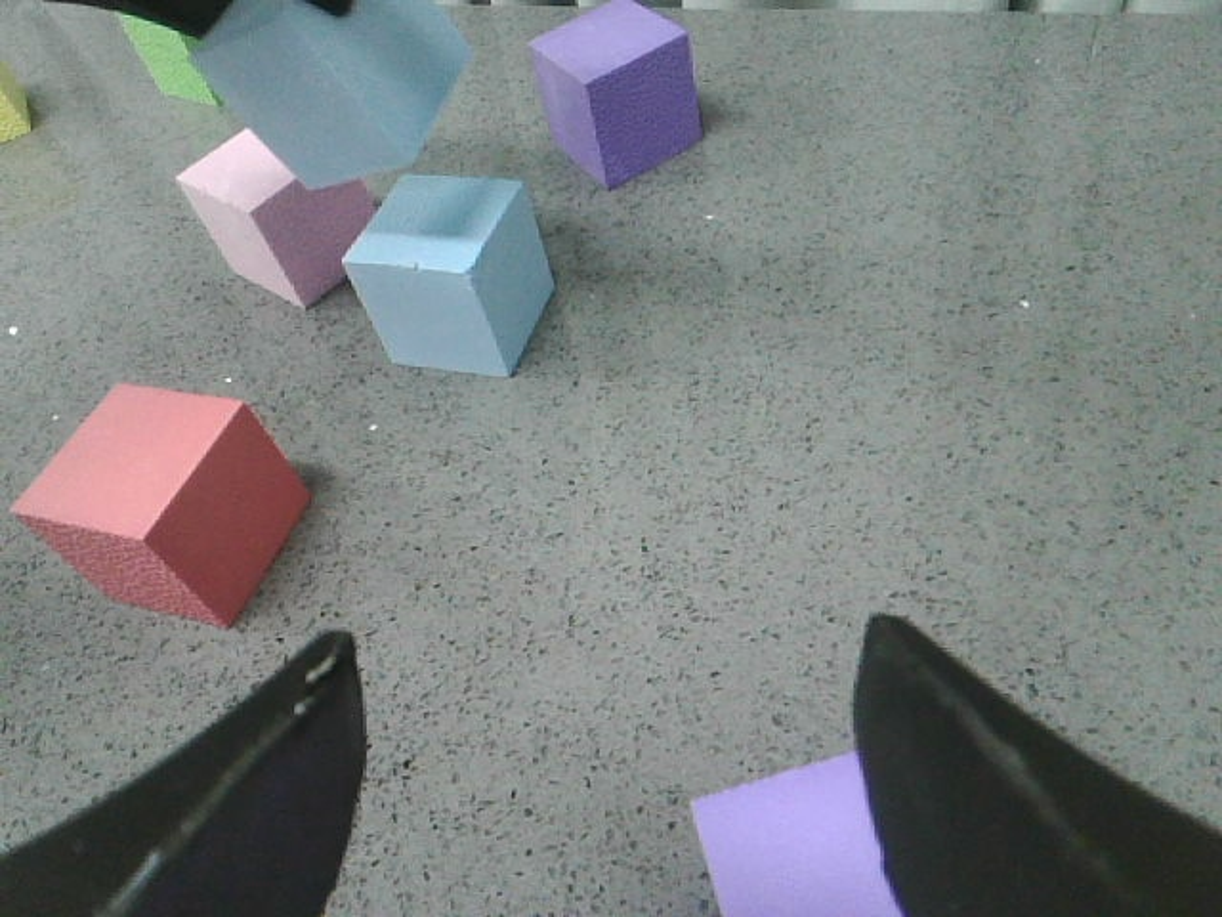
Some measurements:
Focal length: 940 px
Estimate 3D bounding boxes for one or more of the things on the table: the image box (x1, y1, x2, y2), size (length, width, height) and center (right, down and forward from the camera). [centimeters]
- pink cube: [11, 384, 309, 627]; [6.3, 6.1, 6.0]; [-16.2, 2.0, 35.4] cm

